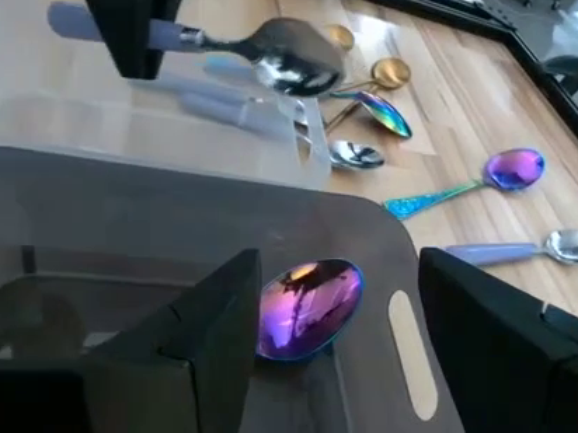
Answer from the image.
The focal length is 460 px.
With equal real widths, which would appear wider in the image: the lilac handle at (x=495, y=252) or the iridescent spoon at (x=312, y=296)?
the iridescent spoon

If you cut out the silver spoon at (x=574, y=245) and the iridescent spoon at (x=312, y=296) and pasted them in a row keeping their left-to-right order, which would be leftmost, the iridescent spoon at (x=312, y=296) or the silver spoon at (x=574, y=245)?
the iridescent spoon

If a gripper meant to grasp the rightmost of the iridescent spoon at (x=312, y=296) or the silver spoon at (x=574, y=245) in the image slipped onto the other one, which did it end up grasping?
the iridescent spoon

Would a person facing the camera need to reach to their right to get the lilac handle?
no

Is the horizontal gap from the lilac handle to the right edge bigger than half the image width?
no

